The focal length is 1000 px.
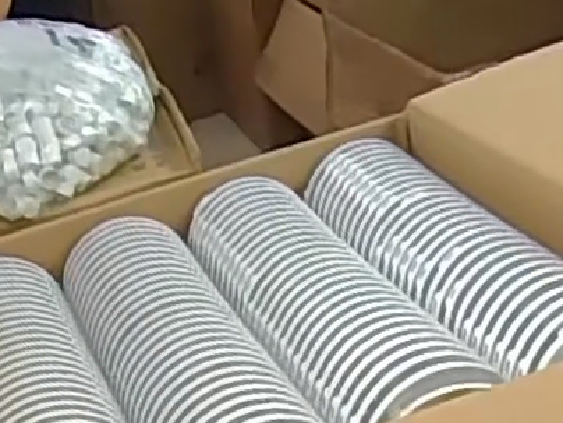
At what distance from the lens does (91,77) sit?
1.048 metres

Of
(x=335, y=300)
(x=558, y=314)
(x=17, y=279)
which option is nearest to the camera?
(x=558, y=314)

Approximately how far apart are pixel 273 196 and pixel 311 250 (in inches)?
3.52

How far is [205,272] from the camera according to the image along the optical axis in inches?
31.92

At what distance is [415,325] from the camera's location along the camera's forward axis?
2.259 feet

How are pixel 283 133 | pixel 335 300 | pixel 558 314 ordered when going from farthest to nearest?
pixel 283 133
pixel 335 300
pixel 558 314

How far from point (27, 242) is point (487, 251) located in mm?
388

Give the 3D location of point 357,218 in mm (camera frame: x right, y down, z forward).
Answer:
(63, 6, 826)

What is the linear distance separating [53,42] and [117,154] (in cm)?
15.8

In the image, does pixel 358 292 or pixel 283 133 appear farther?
pixel 283 133

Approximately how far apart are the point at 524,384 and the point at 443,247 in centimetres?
19.0

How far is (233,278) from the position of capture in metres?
0.783

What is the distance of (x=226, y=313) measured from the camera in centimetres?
75.2

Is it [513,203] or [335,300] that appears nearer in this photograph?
[335,300]

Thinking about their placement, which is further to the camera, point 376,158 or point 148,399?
point 376,158

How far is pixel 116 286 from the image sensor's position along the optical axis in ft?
2.629

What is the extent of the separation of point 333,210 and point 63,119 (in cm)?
31.0

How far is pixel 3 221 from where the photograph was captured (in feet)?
3.109

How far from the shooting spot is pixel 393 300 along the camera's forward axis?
72.9 cm

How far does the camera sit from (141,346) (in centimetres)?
72.2

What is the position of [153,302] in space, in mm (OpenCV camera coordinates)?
(-99, 70, 769)

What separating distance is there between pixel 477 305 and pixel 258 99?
1.967 metres

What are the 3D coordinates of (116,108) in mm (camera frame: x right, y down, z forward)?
(-173, -108, 1034)
